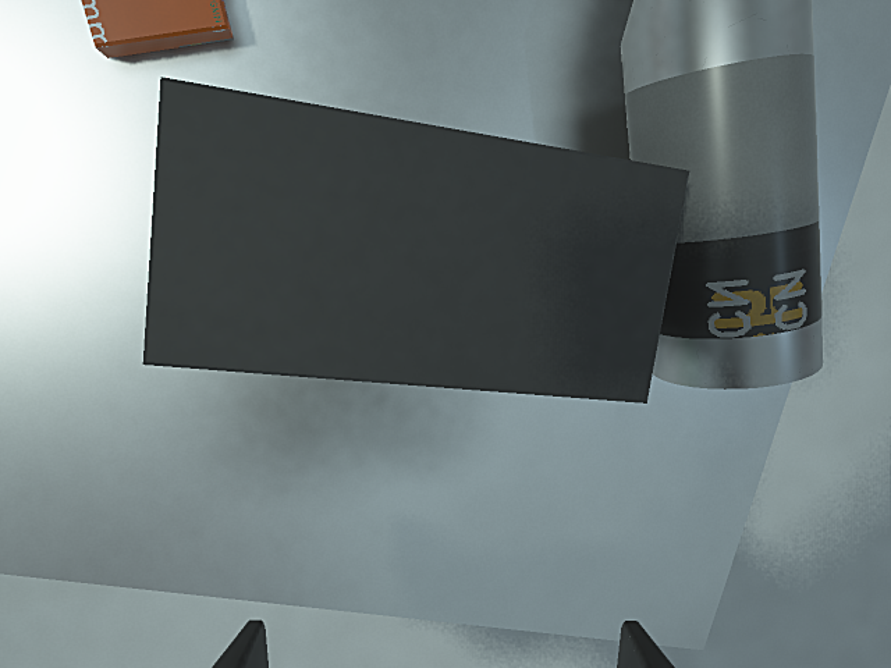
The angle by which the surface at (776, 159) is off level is 4 deg.
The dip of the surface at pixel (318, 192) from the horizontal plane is 0 deg.
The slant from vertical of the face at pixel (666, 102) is 25 deg.
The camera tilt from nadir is 16 deg.
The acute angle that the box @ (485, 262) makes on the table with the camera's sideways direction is 8 deg.
